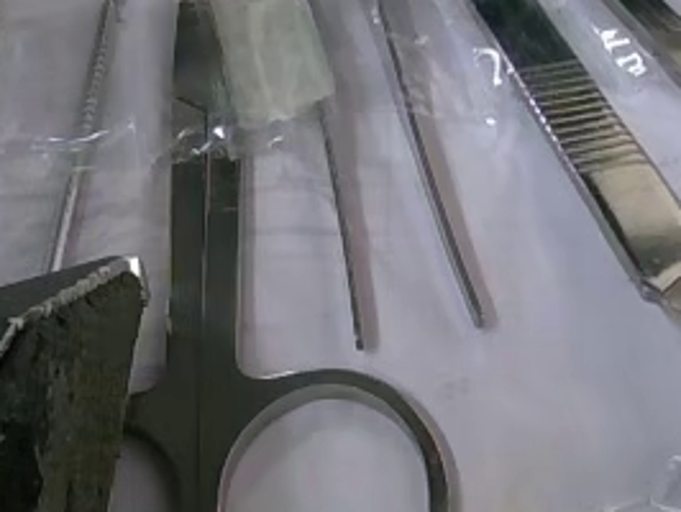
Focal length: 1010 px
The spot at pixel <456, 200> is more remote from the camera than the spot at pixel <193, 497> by 2.3 centimeters.
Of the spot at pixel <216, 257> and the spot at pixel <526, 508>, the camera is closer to the spot at pixel <526, 508>.
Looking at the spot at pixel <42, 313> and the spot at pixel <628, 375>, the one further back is the spot at pixel <628, 375>.
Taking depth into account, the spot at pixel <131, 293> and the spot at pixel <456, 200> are 4.1 centimeters apart.
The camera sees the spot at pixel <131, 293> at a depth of 10.3 centimeters.
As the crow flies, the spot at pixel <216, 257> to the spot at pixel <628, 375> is 4.9 centimeters.
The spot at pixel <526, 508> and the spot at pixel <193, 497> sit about 3.2 centimeters from each other.
